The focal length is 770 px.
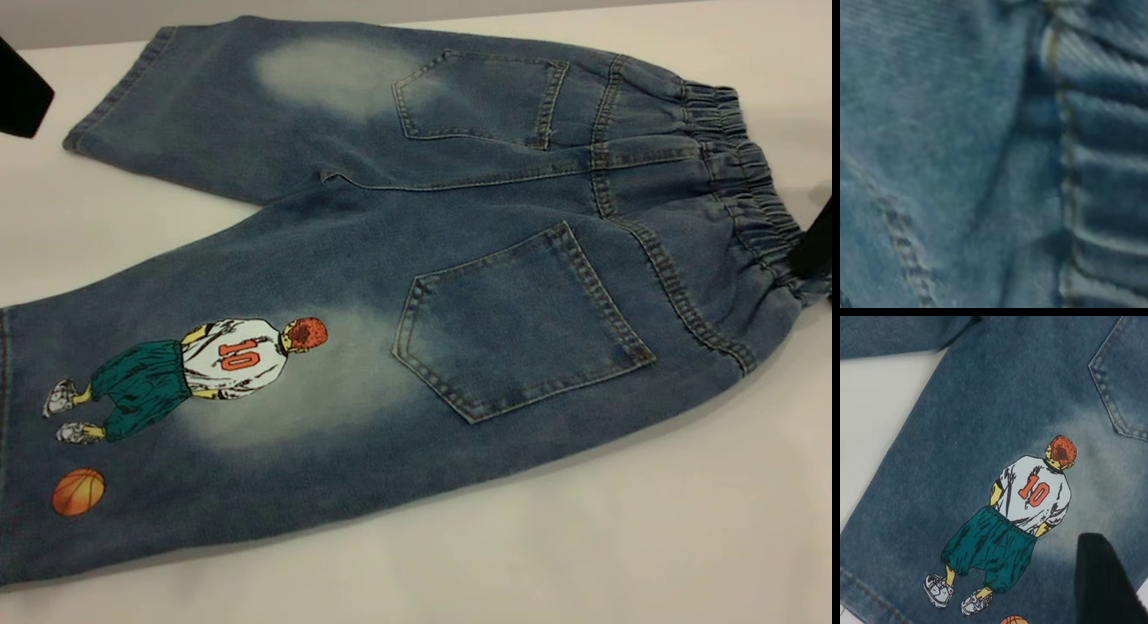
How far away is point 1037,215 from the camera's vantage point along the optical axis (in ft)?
0.442

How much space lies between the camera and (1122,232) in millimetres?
121

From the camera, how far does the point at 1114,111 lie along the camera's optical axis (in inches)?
4.57

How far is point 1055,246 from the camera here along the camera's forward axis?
0.133m

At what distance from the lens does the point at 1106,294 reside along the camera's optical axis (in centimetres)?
12.5

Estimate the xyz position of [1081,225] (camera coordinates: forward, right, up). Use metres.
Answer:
(0.127, 0.014, -0.012)

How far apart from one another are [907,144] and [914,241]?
0.029 m

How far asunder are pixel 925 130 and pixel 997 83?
21mm

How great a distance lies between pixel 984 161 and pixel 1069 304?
29 mm

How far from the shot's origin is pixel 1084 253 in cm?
12.8

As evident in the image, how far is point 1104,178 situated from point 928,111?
0.036 metres

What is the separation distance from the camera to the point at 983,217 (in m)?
0.145

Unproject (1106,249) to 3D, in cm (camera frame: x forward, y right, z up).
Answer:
(12.4, 1.8, -1.5)

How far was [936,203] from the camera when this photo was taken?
15.0cm

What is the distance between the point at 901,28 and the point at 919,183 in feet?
0.103

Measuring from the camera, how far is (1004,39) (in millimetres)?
123

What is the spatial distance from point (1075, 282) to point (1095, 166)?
2.2 cm

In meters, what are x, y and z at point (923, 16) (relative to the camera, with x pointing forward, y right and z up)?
(0.131, -0.012, 0.023)
